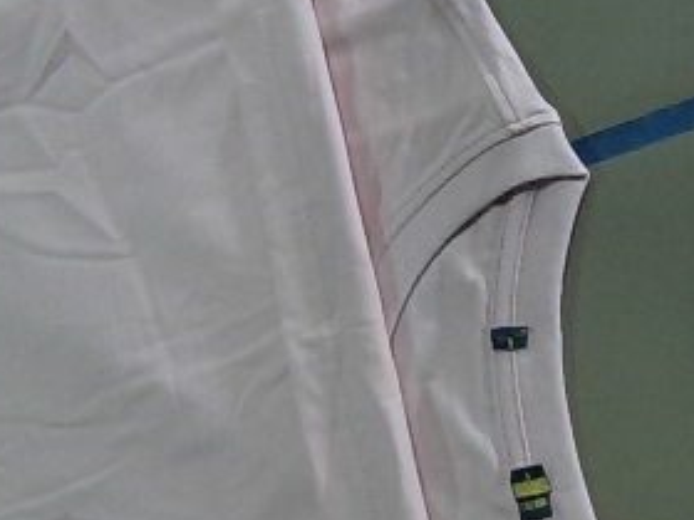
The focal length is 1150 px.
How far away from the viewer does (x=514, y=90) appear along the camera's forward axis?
0.378 m

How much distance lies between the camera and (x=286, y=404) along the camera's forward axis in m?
0.414

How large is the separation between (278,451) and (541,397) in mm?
101

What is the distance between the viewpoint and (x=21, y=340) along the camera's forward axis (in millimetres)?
481

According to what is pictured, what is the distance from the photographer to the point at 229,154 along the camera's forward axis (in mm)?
439

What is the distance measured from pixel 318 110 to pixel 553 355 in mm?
127

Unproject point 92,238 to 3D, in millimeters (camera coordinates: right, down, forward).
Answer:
(-98, -8, 468)

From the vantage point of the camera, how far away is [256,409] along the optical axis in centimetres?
42.0

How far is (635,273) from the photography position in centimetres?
35.5

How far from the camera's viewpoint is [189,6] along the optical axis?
456mm

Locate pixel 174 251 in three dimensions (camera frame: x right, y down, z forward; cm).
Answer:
(-6.4, -0.3, 44.8)

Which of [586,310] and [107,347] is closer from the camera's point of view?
[586,310]

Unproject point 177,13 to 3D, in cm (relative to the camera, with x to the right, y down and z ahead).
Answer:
(-6.5, -9.6, 45.9)

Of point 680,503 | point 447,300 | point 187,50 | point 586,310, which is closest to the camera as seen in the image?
point 680,503

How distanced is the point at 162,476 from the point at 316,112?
14.6 cm

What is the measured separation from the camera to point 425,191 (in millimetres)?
396

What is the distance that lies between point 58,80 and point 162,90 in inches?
2.10

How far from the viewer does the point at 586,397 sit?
14.12 inches

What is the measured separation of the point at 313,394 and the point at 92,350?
0.340ft

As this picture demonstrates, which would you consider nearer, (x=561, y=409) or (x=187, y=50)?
(x=561, y=409)

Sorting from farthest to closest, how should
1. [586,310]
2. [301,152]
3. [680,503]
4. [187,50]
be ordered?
[187,50] > [301,152] > [586,310] > [680,503]

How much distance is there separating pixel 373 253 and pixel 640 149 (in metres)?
0.102

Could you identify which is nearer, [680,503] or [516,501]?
[680,503]
